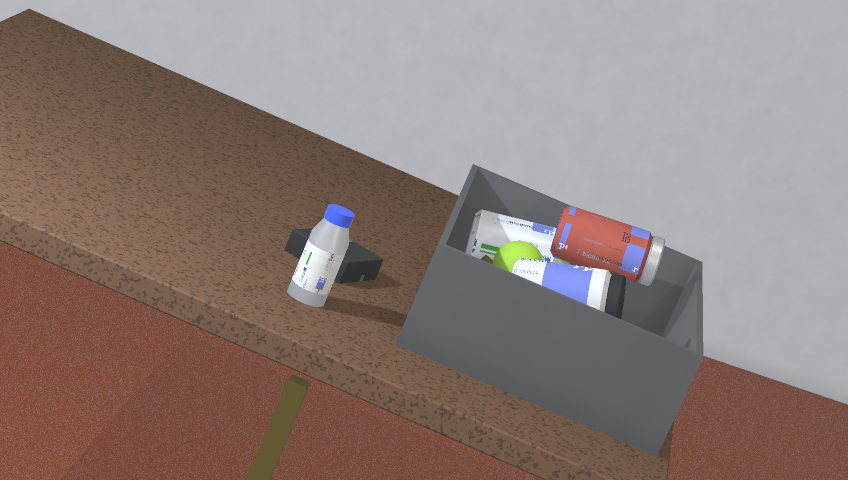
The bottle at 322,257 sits 2.51 meters from the camera.
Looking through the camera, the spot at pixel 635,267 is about 2.73 meters away.
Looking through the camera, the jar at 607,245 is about 2.73 meters away.
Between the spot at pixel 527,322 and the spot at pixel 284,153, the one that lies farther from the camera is the spot at pixel 284,153.
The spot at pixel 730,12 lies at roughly 6.23 meters from the camera.
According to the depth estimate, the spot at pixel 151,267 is 2.44 meters from the camera.
